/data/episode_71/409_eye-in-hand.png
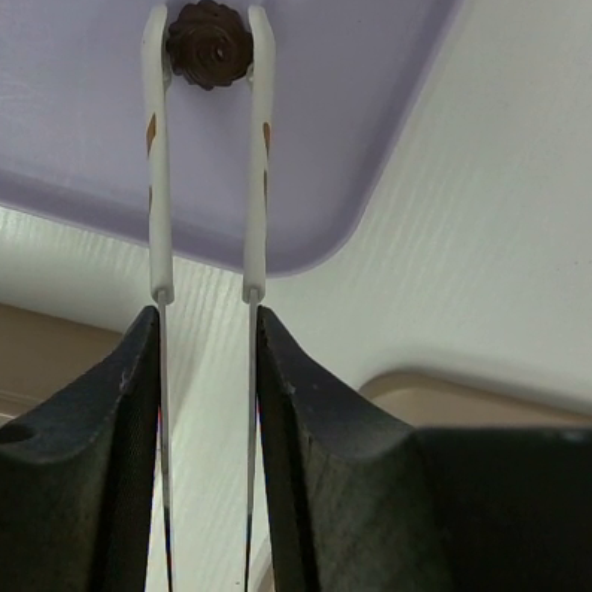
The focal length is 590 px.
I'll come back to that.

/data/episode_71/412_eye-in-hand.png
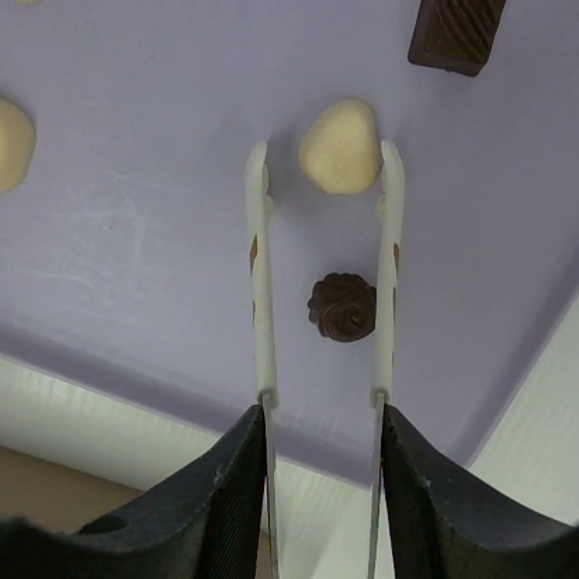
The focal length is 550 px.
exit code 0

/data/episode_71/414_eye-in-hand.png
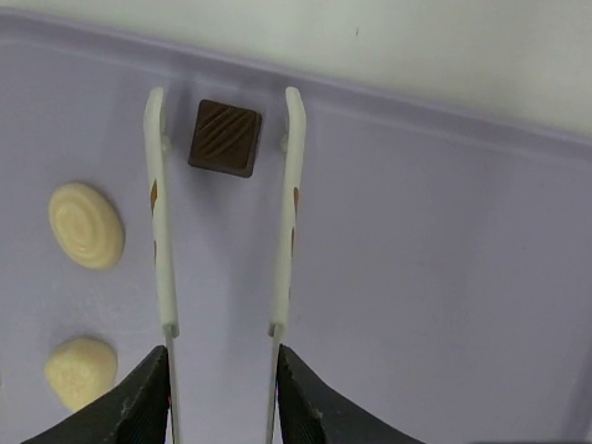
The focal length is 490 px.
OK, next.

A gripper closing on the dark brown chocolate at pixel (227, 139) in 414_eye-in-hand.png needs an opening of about 2.6 cm.
